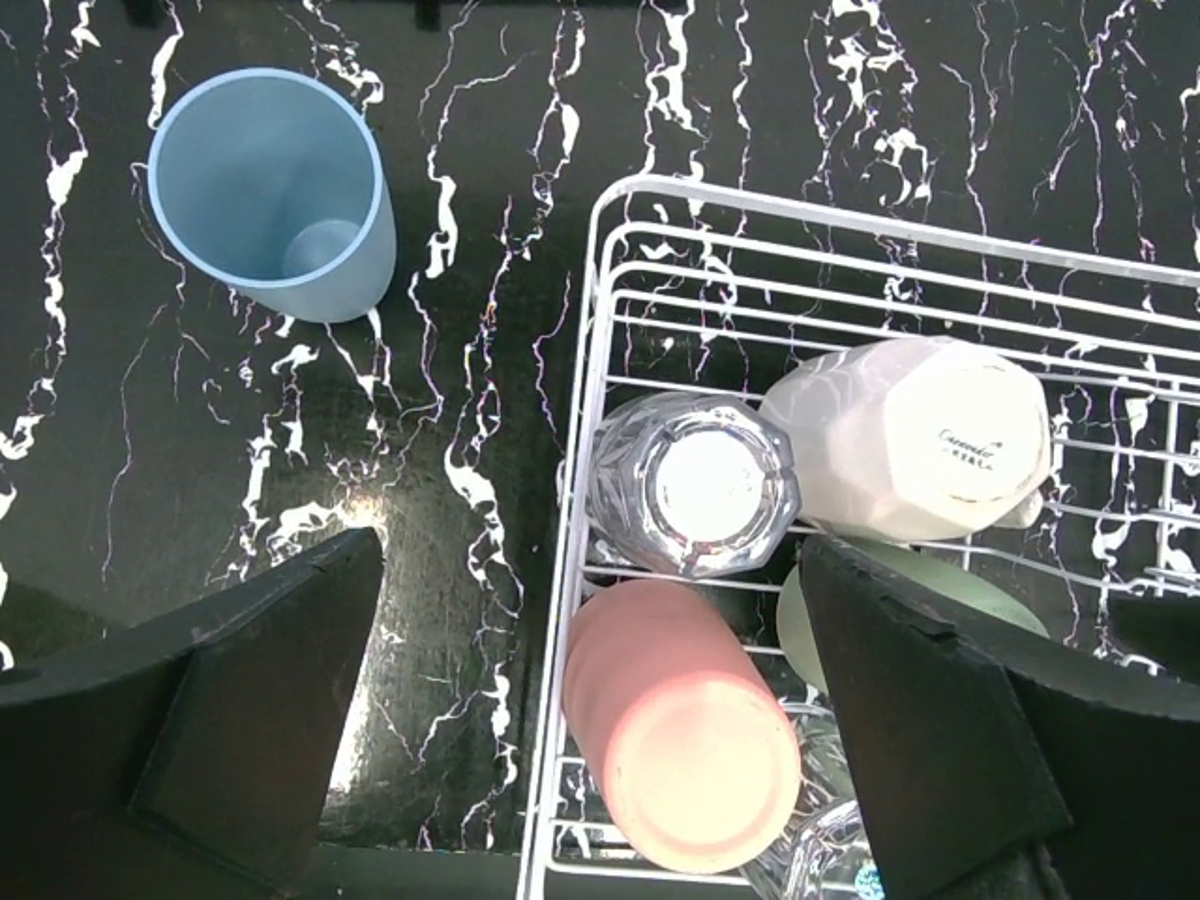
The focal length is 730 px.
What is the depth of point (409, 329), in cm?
35.6
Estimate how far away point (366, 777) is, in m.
0.341
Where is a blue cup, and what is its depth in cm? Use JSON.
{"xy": [269, 188], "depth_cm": 31.1}
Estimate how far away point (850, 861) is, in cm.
25.6
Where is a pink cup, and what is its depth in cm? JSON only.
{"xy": [685, 739], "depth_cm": 21.4}
